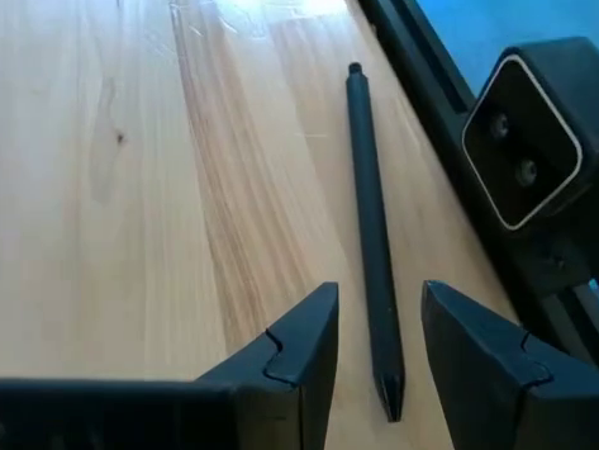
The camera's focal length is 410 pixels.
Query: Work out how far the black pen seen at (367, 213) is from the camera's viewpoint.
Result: The distance between the lens and the black pen seen at (367, 213) is 0.150 m.
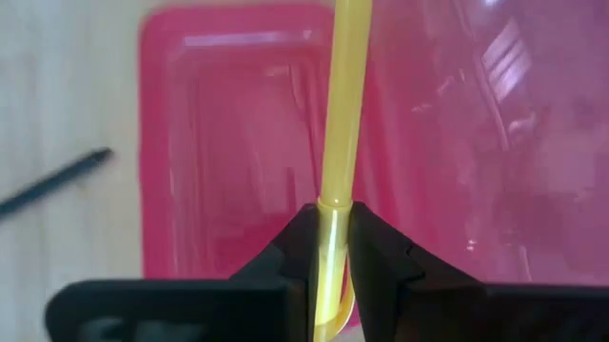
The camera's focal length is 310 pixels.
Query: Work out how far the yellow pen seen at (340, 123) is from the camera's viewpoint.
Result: The distance between the lens and the yellow pen seen at (340, 123) is 0.098 m.
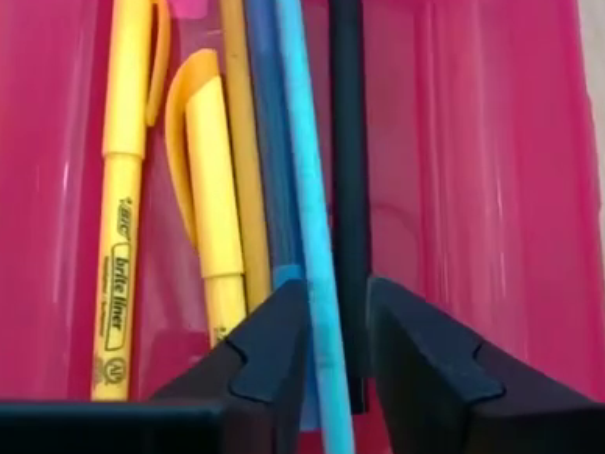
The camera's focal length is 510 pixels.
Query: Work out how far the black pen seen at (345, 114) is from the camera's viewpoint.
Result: The distance between the lens and the black pen seen at (345, 114) is 0.121 m.
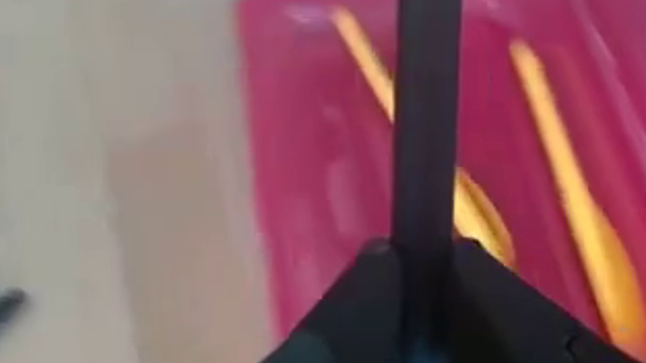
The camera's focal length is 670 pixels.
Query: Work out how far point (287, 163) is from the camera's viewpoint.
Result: The distance between the lens and point (287, 163) is 0.298 m.
